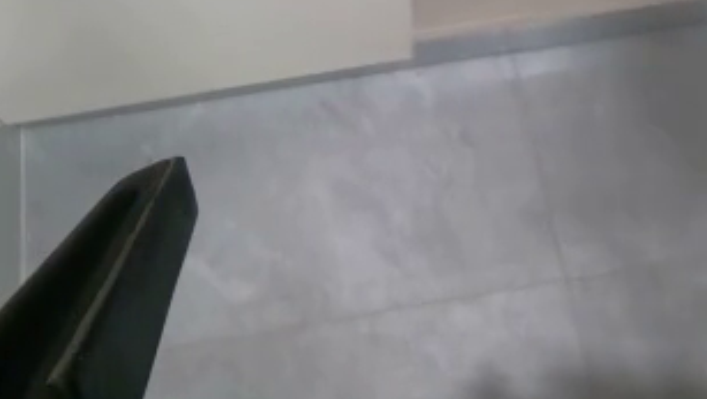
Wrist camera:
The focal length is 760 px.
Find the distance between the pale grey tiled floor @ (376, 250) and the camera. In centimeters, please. 76.8 centimeters
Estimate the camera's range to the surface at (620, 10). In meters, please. 0.718 meters
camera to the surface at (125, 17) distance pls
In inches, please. 23.8 inches
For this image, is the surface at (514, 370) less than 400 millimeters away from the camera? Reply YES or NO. NO
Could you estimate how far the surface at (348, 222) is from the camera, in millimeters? 780 millimeters
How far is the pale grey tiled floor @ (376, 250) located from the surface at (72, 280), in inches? 26.4 inches
